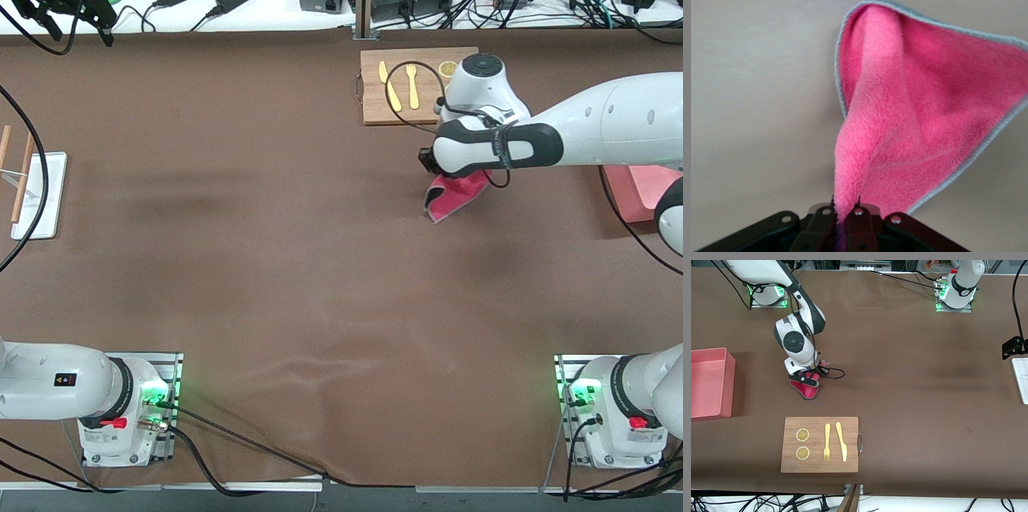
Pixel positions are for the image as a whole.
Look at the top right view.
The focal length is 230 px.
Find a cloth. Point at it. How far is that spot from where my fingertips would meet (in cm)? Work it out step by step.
Where the fingertips would meet: pixel (849, 194), depth ≈ 16.4 cm
Cloth: pixel (922, 117), depth ≈ 19.0 cm
Forward = object depth - fingertip depth = 19.0 - 16.4 = 2.6 cm
Right of the fingertips ≈ 5.8 cm
Down from the fingertips ≈ -5.5 cm
Total distance = √(forward² + right² + down²) = √(2.6² + 5.8² + (-5.5)²) = 8.4 cm
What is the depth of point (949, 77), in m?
0.18
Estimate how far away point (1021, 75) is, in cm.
18.1
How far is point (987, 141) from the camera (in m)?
0.20
